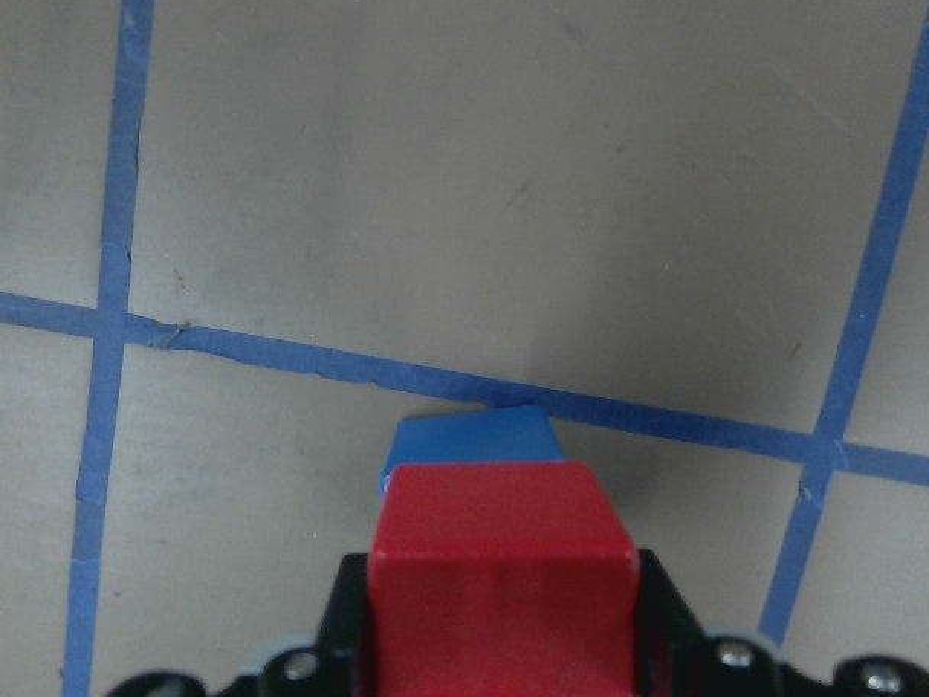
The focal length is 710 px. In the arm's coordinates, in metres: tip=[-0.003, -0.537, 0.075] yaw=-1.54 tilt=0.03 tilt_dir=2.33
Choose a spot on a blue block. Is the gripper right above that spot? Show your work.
Blue block: at (469, 439)
Spot straight below the gripper: (497, 594)
Gap right in the picture: about -0.005 m
Gap up in the picture: about 0.022 m
Picture right, in the arm's axes = (cos(yaw), sin(yaw)) = (cos(-1.54), sin(-1.54)) = (0.031, -1.000)
Picture up, in the arm's axes = (-sin(yaw), cos(yaw)) = (1.000, 0.031)
Move = gap right * picture right + gap up * picture up = -0.005 * (0.031, -1.000) + 0.022 * (1.000, 0.031) = (0.022, 0.006) m
Goal = tip + move = (-0.003, -0.537) + (0.022, 0.006) = (0.019, -0.531) m
Distance to move = sqrt(0.022^2 + 0.006^2) = 0.023 m
Lined up (within 0.02 m)? 0.023 >= 0.02, so no
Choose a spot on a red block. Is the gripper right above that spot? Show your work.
Red block: at (501, 580)
Spot straight below the gripper: (497, 594)
Gap right in the picture: about 0.000 m
Gap up in the picture: about 0.020 m
Picture right, in the arm's axes = (cos(yaw), sin(yaw)) = (cos(-1.54), sin(-1.54)) = (0.031, -1.000)
Picture up, in the arm's axes = (-sin(yaw), cos(yaw)) = (1.000, 0.031)
Move = gap right * picture right + gap up * picture up = 0.000 * (0.031, -1.000) + 0.020 * (1.000, 0.031) = (0.020, 0.001) m
Goal = tip + move = (-0.003, -0.537) + (0.020, 0.001) = (0.017, -0.536) m
Distance to move = sqrt(0.020^2 + 0.001^2) = 0.02002 m
Lined up (within 0.02 m)? 0.02002 >= 0.02, so no
